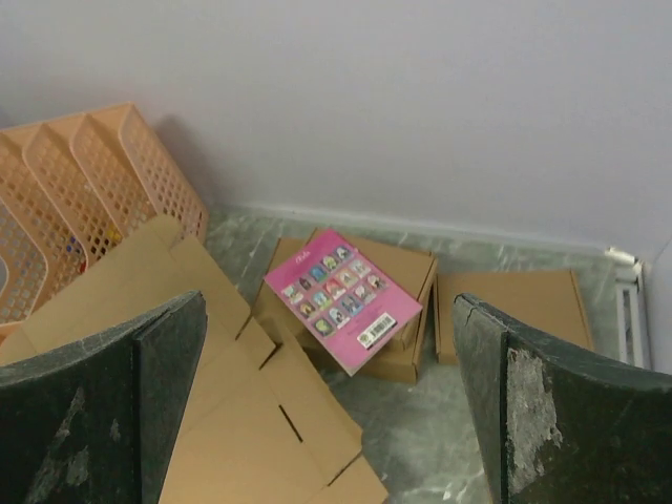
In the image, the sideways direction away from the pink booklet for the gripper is left.
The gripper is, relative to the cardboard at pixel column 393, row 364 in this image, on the left.
